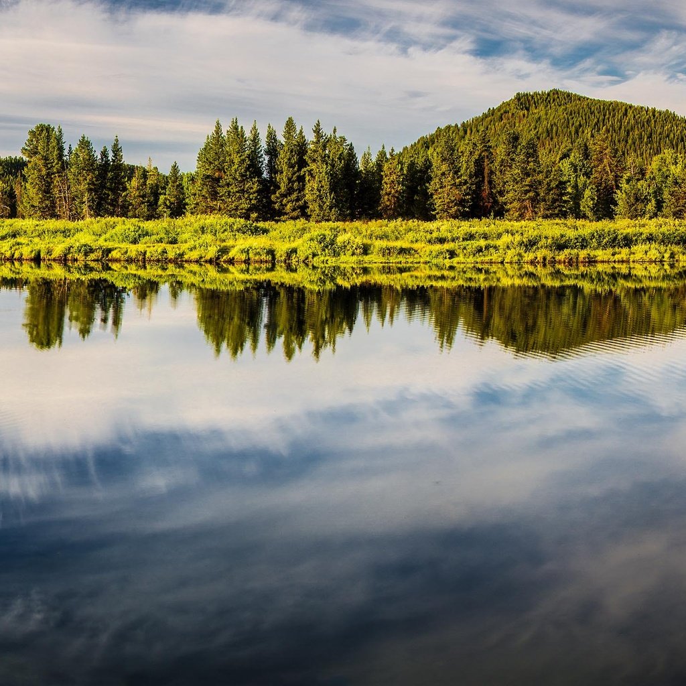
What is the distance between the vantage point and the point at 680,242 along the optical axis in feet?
210

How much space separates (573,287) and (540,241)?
25259 millimetres

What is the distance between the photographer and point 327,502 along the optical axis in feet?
27.7

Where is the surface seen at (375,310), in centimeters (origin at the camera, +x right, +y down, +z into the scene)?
(119, -119, 2639)

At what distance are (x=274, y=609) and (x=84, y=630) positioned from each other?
1.56 metres

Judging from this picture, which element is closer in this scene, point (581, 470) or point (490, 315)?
point (581, 470)

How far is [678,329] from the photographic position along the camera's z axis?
72.7ft

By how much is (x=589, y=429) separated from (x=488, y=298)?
19.2 m

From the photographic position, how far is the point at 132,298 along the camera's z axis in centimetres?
2884

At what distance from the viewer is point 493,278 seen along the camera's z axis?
4103 cm

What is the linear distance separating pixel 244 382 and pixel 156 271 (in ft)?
100

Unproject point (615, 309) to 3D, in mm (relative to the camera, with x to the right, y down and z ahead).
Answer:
(10163, -1263, 26797)

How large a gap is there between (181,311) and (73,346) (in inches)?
276

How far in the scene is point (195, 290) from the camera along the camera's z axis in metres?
32.3

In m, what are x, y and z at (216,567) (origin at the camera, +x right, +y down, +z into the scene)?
(-1.22, 2.15, 6.88)

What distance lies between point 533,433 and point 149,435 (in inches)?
234

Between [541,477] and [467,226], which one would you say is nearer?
[541,477]

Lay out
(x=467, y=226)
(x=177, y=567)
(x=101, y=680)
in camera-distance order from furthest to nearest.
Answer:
(x=467, y=226), (x=177, y=567), (x=101, y=680)

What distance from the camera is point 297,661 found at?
18.2ft

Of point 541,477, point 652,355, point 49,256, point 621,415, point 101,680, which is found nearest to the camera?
point 101,680

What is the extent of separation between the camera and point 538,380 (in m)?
15.0

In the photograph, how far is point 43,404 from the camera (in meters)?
12.4

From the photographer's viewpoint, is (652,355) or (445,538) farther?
(652,355)
